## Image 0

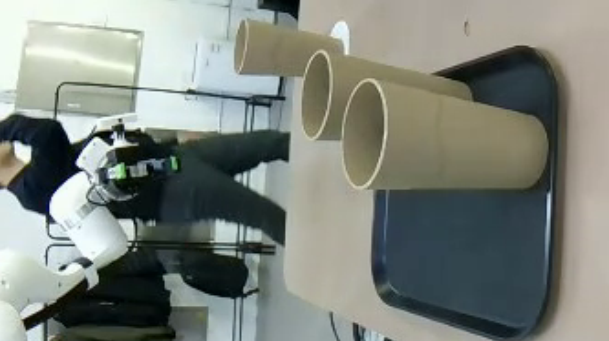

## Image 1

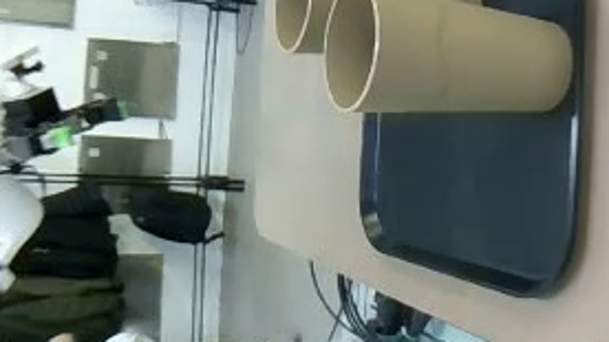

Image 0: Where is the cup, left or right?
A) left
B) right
B

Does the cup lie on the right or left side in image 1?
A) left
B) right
B

